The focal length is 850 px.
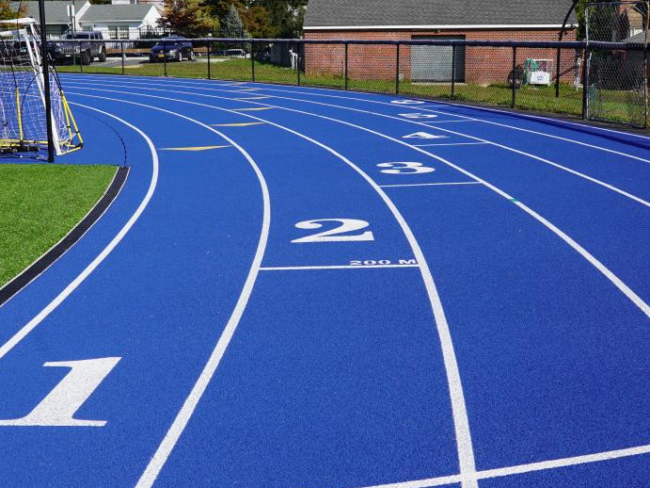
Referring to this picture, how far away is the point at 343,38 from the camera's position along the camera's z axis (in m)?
42.3

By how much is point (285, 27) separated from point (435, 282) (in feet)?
208

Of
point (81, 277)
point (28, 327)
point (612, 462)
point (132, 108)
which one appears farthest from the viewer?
point (132, 108)

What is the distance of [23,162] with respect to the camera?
16366 millimetres

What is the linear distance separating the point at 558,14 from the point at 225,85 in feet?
57.5

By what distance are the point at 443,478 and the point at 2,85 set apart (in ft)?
97.5

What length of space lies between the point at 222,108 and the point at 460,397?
21.6m

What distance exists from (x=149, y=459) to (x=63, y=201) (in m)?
8.32

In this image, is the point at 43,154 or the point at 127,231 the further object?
the point at 43,154

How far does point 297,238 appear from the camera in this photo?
1048 centimetres

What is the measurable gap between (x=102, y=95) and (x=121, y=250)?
23.1 meters

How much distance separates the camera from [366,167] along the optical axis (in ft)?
51.6

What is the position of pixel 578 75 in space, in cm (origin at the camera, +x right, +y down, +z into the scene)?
(1065, -708, 3558)

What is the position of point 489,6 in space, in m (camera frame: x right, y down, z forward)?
(8.24, -11.93, 42.24)

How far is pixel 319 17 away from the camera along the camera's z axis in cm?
4275

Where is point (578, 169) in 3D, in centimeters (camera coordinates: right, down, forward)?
(449, -134, 1507)

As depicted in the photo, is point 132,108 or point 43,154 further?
point 132,108

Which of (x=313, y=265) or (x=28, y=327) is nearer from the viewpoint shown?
(x=28, y=327)

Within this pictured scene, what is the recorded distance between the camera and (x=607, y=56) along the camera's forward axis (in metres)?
31.7

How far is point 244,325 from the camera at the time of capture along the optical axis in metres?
7.45

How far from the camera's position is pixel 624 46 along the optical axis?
19373 millimetres

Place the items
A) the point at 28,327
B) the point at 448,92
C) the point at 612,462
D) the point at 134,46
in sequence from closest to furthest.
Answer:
the point at 612,462 → the point at 28,327 → the point at 448,92 → the point at 134,46

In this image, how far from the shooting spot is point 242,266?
9.30 m
